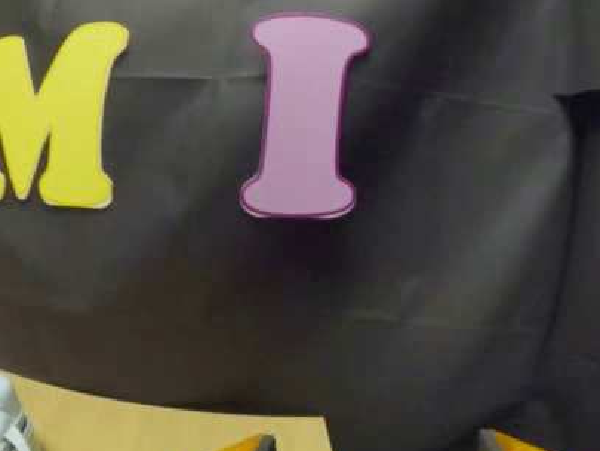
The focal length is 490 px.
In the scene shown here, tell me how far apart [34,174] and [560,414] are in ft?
3.240

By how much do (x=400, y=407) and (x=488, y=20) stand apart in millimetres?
746

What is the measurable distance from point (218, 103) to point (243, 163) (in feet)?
0.347

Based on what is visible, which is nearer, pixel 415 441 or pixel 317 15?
pixel 317 15

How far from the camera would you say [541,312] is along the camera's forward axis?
0.751m

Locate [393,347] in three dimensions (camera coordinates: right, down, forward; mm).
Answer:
(147, 219, 742)

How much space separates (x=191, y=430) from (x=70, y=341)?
263 millimetres

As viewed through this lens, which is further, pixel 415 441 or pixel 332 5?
pixel 415 441

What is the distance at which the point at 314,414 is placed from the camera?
29.81 inches

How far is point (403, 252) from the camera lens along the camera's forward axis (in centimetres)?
72.5

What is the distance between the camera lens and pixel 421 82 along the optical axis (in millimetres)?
681

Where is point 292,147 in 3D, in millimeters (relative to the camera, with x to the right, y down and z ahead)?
(-11, -122, 665)

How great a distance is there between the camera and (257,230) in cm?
70.1

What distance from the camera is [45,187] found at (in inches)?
27.49

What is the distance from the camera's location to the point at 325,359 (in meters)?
0.742

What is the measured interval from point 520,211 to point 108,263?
655 millimetres

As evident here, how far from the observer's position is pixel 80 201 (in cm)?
70.2

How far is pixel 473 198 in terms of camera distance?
72.5 cm

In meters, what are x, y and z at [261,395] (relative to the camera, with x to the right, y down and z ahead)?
(-0.069, 0.310, 0.750)

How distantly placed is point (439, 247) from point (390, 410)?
1.066 feet
